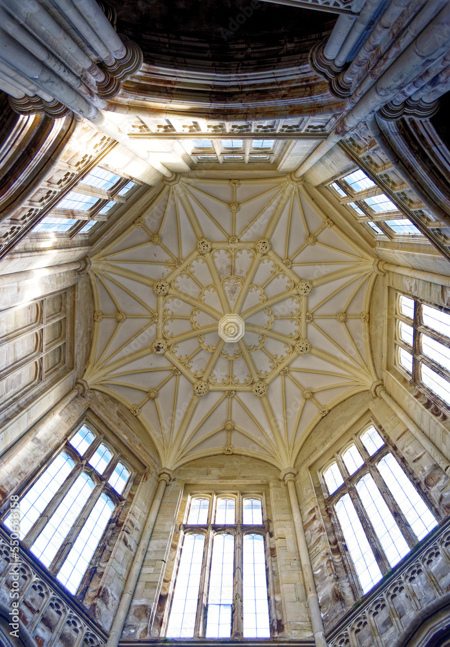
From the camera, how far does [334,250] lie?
787 inches

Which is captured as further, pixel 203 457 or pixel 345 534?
pixel 203 457

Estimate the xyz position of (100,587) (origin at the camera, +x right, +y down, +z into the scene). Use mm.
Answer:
(-3376, 7164, 12898)

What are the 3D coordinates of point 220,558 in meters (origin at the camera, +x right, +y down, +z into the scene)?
(-0.16, 7.54, 15.25)

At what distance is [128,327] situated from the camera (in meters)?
21.6

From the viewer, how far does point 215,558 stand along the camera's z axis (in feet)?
50.0

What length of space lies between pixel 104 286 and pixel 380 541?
14.3 meters

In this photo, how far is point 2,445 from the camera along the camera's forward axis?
12344 millimetres

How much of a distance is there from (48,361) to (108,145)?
7.77 metres

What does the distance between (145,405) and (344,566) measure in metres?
11.0

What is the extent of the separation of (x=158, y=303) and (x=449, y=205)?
1475cm

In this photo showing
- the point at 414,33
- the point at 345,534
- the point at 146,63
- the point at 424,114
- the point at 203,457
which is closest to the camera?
the point at 414,33

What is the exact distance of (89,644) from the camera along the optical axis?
11336 mm

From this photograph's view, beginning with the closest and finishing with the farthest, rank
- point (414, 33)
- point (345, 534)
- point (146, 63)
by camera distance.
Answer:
point (414, 33)
point (146, 63)
point (345, 534)

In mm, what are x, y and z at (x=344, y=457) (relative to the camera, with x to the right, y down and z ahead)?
(4406, 4904, 17469)

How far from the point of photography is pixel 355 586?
12.5 metres

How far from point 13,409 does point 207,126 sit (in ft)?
30.5

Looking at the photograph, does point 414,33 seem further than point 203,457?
No

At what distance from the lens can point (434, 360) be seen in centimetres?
1461

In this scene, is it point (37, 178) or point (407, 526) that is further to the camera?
point (407, 526)

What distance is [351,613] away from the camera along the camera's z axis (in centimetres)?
1151

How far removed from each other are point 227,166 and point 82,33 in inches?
412

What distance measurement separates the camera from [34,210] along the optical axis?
1108cm
